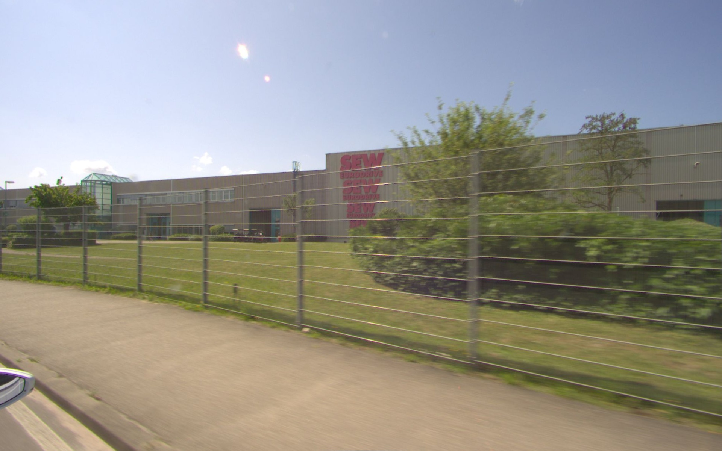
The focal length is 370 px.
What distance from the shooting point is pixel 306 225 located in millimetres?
5099

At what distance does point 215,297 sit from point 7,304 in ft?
13.7

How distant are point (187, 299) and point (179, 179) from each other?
209ft

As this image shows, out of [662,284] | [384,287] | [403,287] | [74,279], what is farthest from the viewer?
[74,279]

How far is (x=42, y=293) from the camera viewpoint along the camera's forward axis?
864 cm

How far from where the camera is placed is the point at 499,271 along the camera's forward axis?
5.72 meters

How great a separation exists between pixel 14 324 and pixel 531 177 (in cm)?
1162

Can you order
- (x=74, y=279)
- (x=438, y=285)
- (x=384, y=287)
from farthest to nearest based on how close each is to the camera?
(x=74, y=279)
(x=384, y=287)
(x=438, y=285)

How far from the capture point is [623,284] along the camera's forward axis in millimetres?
4855

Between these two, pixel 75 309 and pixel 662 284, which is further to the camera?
pixel 75 309

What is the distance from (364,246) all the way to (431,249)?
220cm

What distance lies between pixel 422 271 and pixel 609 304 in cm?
272

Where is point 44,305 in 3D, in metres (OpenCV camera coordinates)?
(-6.16, 1.37, 7.19)

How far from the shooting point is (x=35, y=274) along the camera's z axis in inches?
432

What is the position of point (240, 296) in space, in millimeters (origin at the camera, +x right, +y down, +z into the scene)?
(-2108, 1084, 6455)

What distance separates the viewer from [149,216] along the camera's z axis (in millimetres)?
7901

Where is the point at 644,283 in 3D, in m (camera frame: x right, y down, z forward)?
(3.54, 0.62, 4.61)

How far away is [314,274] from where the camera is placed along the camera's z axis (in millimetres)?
8759

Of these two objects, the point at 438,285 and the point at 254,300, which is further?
the point at 254,300

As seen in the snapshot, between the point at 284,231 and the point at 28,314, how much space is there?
4941 cm

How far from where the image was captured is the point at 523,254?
5.39 m

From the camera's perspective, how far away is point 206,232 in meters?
6.69

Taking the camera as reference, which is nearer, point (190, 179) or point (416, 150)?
point (416, 150)
